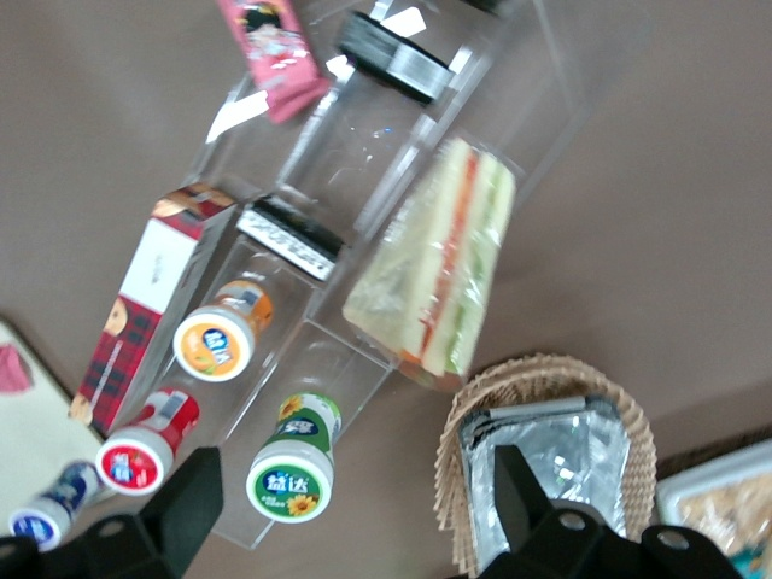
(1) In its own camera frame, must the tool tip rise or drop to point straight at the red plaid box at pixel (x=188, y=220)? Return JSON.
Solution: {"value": "up"}
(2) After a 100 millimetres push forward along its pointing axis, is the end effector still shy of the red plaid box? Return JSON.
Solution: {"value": true}
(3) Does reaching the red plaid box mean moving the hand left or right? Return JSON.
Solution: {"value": "left"}
